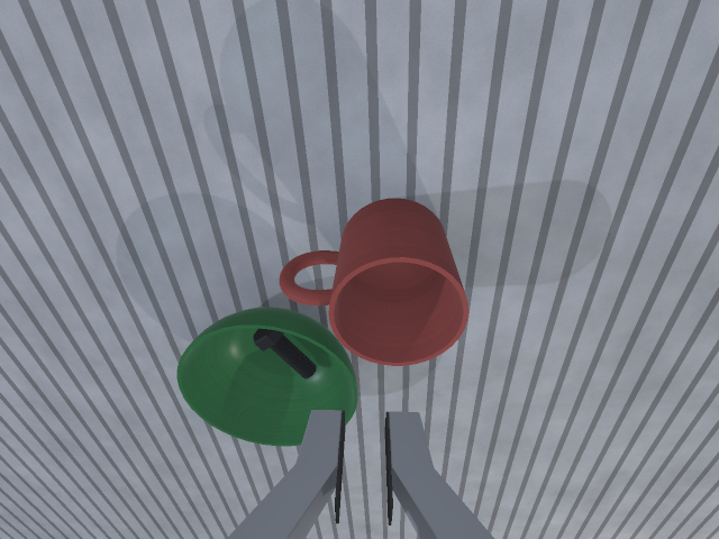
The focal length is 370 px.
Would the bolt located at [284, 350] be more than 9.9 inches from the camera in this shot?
Yes.

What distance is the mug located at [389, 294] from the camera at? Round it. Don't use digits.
Twelve inches.

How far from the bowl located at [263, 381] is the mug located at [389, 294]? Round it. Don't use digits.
Six inches.

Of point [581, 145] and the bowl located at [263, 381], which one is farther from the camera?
The bowl located at [263, 381].

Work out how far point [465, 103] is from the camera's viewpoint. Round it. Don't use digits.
Nine inches.

